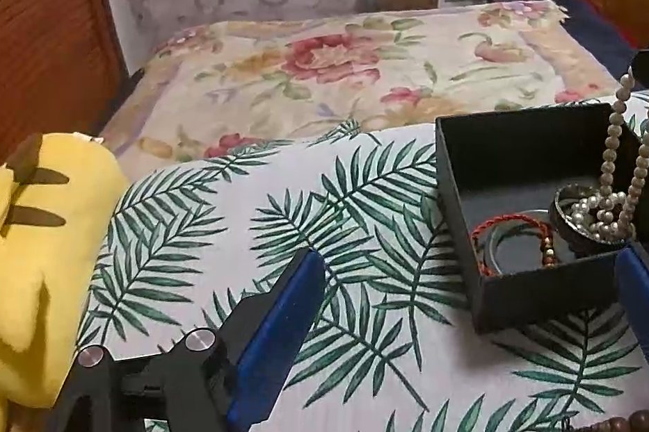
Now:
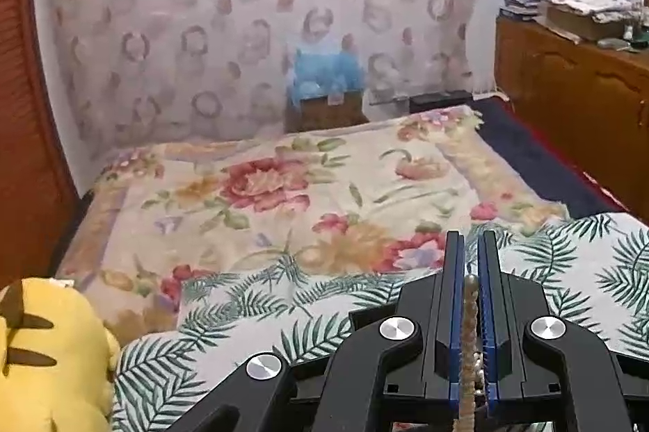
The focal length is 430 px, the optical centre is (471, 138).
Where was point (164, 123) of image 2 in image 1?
[227, 13]
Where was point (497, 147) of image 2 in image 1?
[583, 42]
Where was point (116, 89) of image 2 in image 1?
out of view
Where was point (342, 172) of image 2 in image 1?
[416, 50]
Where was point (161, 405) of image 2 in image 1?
[158, 248]
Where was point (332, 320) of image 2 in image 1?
[406, 148]
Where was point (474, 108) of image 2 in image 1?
[558, 3]
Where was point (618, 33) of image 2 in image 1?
out of view
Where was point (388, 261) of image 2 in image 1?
hidden
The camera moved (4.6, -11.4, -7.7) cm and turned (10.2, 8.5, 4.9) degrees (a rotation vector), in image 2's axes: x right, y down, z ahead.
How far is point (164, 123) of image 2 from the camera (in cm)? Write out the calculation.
Same point in image 1: (227, 13)
Lens distortion: too large to triangulate
Estimated depth ≈ 172.6 cm
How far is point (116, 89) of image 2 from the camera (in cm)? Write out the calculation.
Same point in image 1: out of view, so can't triangulate
Estimated depth ≈ 153.8 cm
